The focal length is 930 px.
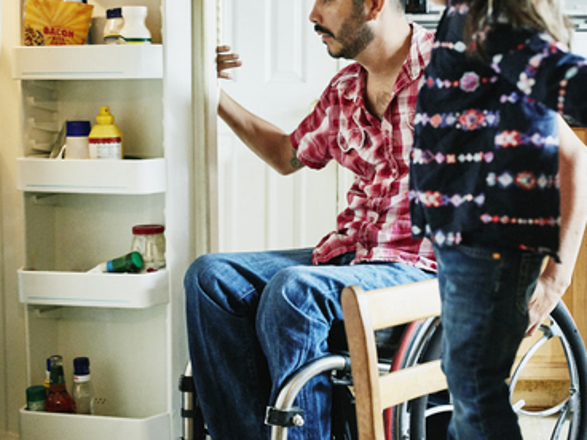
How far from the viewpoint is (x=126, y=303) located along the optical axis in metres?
2.11

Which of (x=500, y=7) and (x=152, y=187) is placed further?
(x=152, y=187)

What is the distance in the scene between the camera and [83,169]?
2123 mm

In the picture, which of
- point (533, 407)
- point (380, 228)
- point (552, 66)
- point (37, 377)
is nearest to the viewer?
point (552, 66)

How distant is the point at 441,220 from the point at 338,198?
2145 millimetres

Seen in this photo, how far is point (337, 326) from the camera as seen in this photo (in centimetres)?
177

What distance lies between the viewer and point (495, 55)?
3.50 feet

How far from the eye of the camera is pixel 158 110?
2.19 metres

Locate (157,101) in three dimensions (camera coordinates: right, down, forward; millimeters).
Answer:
(-317, -278, 2193)

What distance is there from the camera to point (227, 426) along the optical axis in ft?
6.13

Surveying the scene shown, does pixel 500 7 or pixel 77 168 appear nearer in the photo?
pixel 500 7

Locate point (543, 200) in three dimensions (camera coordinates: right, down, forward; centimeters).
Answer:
(29, -2, 107)

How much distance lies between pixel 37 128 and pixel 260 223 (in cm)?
121

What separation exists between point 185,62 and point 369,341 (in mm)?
1160

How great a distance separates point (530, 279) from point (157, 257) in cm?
124

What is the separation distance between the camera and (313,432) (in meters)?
1.75

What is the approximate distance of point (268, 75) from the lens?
3.28 metres

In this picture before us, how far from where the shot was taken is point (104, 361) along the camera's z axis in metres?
2.31

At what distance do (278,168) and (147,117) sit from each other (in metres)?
0.33

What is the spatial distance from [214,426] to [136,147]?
715 millimetres

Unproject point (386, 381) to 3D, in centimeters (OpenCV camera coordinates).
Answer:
(12, 21, 122)

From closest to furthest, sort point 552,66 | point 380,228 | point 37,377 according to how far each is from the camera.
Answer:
point 552,66, point 380,228, point 37,377

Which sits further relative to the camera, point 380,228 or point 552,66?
point 380,228
